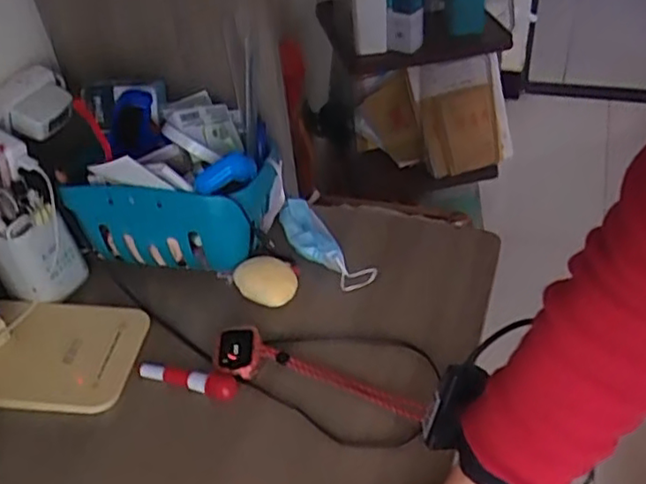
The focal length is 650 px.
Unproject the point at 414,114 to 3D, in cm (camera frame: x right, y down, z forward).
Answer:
(22.7, -31.6, 160.1)

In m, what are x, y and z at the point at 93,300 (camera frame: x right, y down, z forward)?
(-0.263, 0.067, 0.740)

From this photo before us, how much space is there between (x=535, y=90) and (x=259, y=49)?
2016 millimetres

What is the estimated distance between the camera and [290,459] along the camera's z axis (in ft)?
1.89

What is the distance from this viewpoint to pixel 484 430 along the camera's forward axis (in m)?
0.42

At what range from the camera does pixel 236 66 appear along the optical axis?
72.3cm

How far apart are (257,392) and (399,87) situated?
108.7 cm

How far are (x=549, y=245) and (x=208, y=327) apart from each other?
2024 mm

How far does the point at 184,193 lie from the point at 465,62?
0.94 metres

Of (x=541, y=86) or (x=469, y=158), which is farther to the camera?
(x=541, y=86)

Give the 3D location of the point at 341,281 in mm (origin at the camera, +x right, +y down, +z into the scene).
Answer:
(20, 44, 731)

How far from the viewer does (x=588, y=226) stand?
2445 millimetres

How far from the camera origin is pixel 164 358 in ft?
2.19

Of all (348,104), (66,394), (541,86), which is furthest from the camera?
(541,86)

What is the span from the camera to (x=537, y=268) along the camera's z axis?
2.45m

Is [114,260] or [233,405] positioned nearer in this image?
[233,405]

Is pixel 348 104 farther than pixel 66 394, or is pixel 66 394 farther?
pixel 348 104

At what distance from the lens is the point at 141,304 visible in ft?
2.42

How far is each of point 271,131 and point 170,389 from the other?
0.32 m

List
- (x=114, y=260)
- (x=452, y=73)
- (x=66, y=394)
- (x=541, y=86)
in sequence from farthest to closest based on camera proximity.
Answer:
1. (x=541, y=86)
2. (x=452, y=73)
3. (x=114, y=260)
4. (x=66, y=394)

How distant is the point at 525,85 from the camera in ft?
8.05

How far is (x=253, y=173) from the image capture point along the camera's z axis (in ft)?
2.23

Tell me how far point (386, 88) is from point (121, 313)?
3.317 ft
